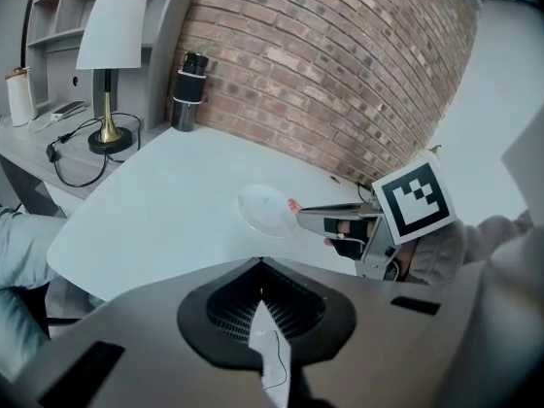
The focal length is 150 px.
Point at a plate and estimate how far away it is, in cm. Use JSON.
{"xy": [267, 209], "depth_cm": 31.8}
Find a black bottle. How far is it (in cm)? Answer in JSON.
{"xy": [187, 93], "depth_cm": 36.4}
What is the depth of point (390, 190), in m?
0.108
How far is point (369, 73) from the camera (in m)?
0.410
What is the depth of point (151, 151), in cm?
31.5
